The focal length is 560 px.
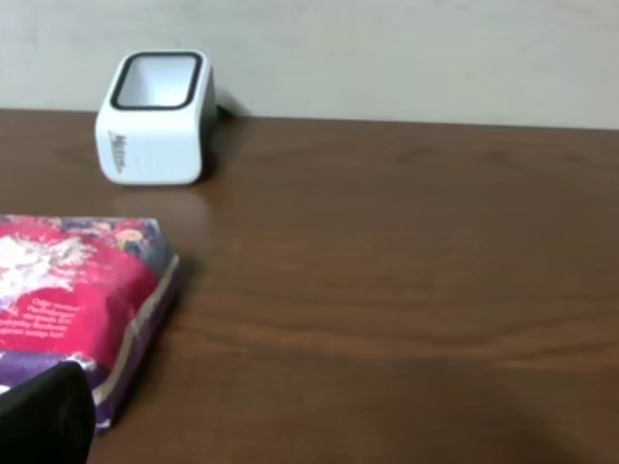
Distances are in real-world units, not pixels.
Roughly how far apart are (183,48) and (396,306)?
1.266 ft

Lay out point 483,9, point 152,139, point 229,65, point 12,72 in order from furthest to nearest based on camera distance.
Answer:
point 12,72 → point 229,65 → point 483,9 → point 152,139

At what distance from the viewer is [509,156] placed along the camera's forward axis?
1.687 ft

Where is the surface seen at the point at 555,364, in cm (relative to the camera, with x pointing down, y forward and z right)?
(7.4, 30.3, 13.8)

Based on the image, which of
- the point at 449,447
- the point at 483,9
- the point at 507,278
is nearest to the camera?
the point at 449,447

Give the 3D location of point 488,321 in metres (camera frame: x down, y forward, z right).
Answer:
(0.055, 0.334, 0.111)

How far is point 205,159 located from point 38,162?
0.167 m

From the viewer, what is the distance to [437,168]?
50.1 cm

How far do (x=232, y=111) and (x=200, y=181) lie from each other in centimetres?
15.0

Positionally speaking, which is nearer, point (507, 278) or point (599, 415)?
point (599, 415)

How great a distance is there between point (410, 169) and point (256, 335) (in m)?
0.236

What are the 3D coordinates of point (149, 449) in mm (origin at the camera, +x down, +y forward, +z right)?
(104, 278, -76)

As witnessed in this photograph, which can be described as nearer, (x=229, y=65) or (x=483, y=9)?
(x=483, y=9)

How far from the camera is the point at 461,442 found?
26.7cm

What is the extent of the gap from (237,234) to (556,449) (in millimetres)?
263

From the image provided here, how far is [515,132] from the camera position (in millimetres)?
558

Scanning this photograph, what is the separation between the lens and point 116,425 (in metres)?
0.291

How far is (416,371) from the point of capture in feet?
1.005

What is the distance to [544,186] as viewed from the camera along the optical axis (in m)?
0.465

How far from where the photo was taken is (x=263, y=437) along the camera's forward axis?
0.915ft

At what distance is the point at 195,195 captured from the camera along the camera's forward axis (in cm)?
48.0

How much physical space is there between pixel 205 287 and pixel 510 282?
20.4 centimetres

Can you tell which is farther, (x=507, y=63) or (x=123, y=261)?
(x=507, y=63)
